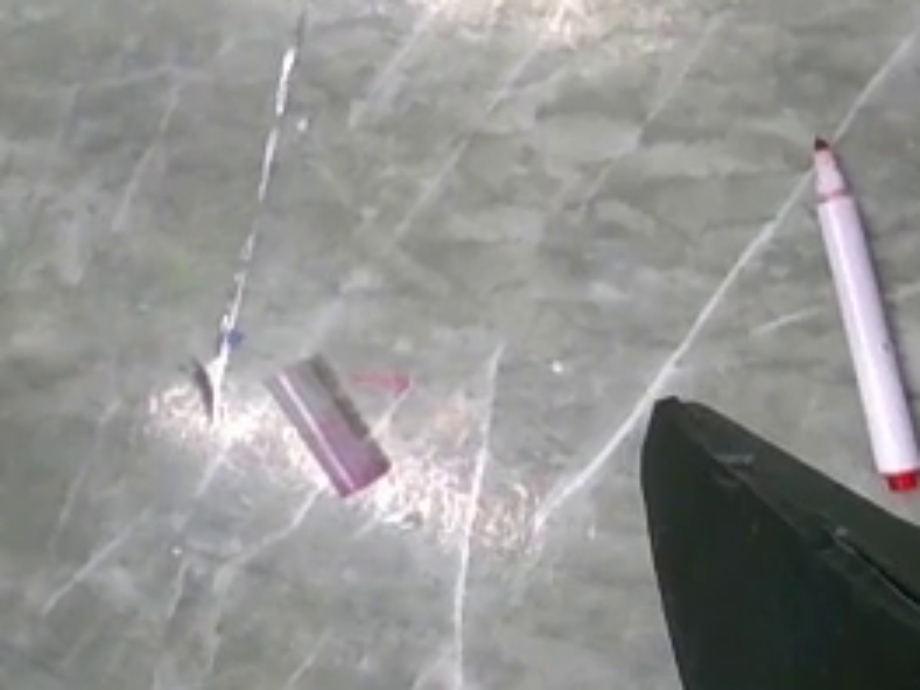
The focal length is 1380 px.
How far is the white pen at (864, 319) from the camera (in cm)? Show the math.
Real span ≈ 8.6 cm
Edge pixels: (823, 140), (905, 491)
Span in pixels = √((905 - 823)² + (491 - 140)²) = 360 px
Depth = focal length × real span / span in pixels = 1380 × 8.6 / 360 = 33.0 cm
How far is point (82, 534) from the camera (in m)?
0.413
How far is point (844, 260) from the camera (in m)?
0.330
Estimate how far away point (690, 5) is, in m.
0.347
